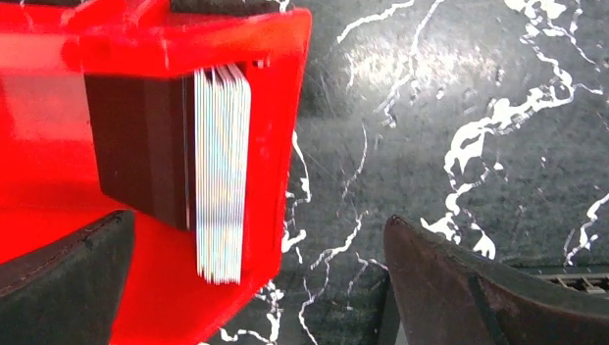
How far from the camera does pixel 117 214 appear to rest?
0.133 metres

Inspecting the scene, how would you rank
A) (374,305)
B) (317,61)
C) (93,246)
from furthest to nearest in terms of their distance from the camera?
(374,305) > (317,61) > (93,246)

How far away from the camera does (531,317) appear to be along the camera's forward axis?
0.072 metres

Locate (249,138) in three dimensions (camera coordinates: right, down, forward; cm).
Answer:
(-1.8, -1.1, 13.9)

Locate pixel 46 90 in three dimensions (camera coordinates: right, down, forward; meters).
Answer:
(-0.111, -0.035, 0.172)

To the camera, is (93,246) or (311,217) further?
(311,217)

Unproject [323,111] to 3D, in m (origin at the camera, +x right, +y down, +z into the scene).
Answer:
(0.008, -0.028, 0.194)

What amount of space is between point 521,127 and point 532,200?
0.047 meters

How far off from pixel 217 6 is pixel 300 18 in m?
0.045

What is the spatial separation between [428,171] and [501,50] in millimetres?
63

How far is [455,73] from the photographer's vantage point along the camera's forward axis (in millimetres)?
191

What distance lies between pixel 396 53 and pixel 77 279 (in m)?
0.148

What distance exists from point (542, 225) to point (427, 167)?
0.083 m

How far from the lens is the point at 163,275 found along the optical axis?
0.577ft

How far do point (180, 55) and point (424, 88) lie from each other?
12.6 centimetres

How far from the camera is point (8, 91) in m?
0.170

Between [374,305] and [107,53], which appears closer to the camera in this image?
[107,53]

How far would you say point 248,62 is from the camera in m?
0.125

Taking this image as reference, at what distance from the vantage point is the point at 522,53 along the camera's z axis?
190mm

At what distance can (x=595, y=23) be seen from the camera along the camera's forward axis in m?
0.186

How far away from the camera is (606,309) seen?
71 mm

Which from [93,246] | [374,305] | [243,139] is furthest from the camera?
[374,305]

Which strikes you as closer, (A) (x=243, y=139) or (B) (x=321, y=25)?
(A) (x=243, y=139)
